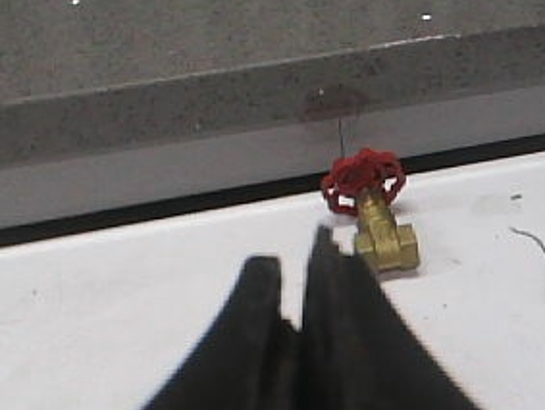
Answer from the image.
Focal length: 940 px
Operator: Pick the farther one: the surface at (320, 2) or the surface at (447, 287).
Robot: the surface at (320, 2)
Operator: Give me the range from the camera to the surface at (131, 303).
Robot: about 540 millimeters
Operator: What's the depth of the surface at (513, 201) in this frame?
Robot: about 580 millimeters
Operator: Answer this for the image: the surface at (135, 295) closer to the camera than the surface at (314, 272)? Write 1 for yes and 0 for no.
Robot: 0
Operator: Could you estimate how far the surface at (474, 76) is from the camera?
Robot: about 584 millimeters
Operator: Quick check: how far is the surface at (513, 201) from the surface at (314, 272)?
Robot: about 477 millimeters
